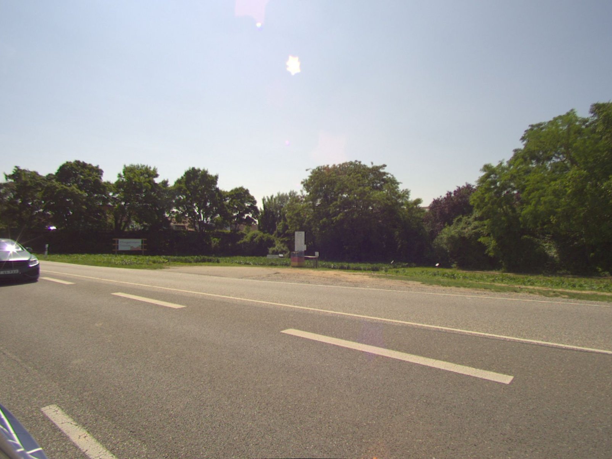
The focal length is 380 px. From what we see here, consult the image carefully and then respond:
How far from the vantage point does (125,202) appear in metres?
54.7

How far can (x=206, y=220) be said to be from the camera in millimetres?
63272

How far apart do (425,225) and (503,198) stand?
45.7 ft

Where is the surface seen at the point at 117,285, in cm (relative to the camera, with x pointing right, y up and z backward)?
(-577, -166, -1171)

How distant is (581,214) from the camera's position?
31300 mm

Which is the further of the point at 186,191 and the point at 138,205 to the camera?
the point at 186,191

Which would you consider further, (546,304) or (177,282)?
(177,282)

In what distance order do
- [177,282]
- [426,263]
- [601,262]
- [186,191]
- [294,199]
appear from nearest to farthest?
1. [177,282]
2. [601,262]
3. [426,263]
4. [186,191]
5. [294,199]

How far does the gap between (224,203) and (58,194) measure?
31.4m

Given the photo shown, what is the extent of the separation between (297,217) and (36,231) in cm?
3346

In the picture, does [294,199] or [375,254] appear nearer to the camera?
[375,254]

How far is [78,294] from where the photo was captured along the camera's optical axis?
995 centimetres

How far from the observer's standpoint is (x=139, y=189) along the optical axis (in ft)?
183

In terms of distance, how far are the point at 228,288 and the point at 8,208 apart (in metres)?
49.8

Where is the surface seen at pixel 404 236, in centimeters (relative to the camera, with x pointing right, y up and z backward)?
(1288, -84, -4981)

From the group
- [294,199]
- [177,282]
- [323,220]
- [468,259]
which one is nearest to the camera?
[177,282]

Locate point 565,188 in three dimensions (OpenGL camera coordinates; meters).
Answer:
(22.07, 3.40, -32.48)

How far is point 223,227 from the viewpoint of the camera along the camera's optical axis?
65455 millimetres

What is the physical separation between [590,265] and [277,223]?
47.7 m

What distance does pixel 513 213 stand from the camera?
129 ft

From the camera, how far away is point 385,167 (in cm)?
5463

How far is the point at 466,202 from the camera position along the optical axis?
47397 millimetres

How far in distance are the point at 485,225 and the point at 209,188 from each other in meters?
43.6
